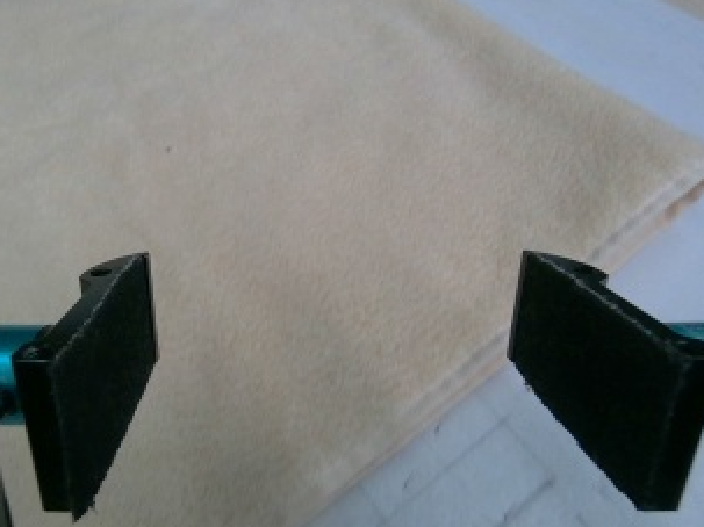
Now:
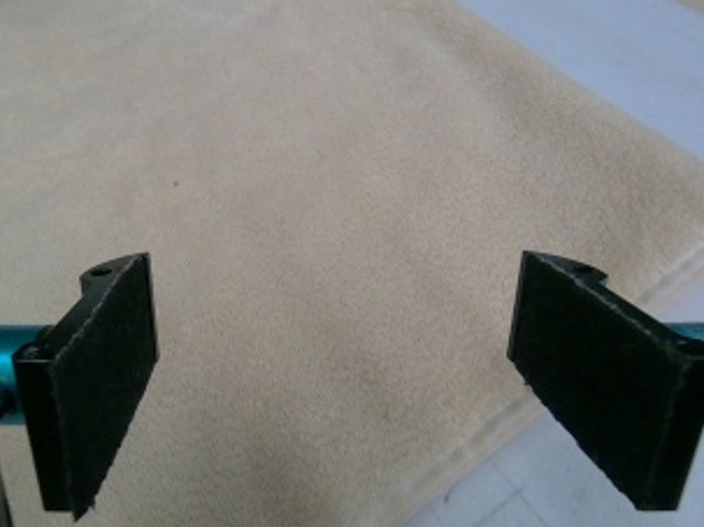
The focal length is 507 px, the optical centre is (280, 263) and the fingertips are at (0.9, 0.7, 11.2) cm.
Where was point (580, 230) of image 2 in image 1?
[553, 183]
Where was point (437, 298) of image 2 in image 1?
[422, 247]
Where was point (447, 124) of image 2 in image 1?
[425, 92]
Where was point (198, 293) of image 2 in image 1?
[194, 247]
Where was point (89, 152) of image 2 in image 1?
[81, 121]
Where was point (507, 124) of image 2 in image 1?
[481, 91]
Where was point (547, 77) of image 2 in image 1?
[517, 49]
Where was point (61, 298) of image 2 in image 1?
[59, 256]
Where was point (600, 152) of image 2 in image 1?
[568, 113]
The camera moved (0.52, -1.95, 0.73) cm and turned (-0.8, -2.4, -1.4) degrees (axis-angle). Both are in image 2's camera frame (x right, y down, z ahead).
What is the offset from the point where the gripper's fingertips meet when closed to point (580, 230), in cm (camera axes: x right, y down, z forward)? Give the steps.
In image 1: (553, 183)
Lens distortion: small
With the camera's turn undone = (553, 183) rotated by (0.8, 2.4, 1.4) degrees = (584, 181)
Shift in y = 181 - 230 = -49 px
Pixels from centre = 181 - 263 = -82 px
Depth = (focal length · move down - pixels from centre · move ahead) / shift = (507 · (-1.95) - (-82) · 0.73) / (-49) = (-988.65 - (-59.86)) / (-49) = -928.79 / (-49) = 19.0 cm
Right of the camera ≈ 11.4 cm
Down from the camera ≈ -1.3 cm
Offset = (right, down, depth) - fingertips = (11.4, -1.3, 19.0) - (0.9, 0.7, 11.2) = (10.5, -2.0, 7.8) cm
Between the fingers? no
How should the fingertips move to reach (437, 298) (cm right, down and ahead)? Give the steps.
In image 1: (422, 247)
Lens distortion: small
With the camera's turn undone = (422, 247) rotated by (0.8, 2.4, 1.4) degrees = (446, 243)
Shift in y = 243 - 298 = -55 px
Pixels from centre = 243 - 263 = -20 px
Depth = (focal length · move down - pixels from centre · move ahead) / shift = (507 · (-1.95) - (-20) · 0.73) / (-55) = (-988.65 - (-14.6)) / (-55) = -974.05 / (-55) = 17.7 cm
Right of the camera = (x - centre x) · depth / focal length = (437 - 280) · 17.7 / 507 = 5.5 cm
Down from the camera = (y - centre y) · depth / focal length = (298 - 263) · 17.7 / 507 = 1.2 cm
Offset = (right, down, depth) - fingertips = (5.5, 1.2, 17.7) - (0.9, 0.7, 11.2) = (4.6, 0.5, 6.5) cm
Between the fingers? no
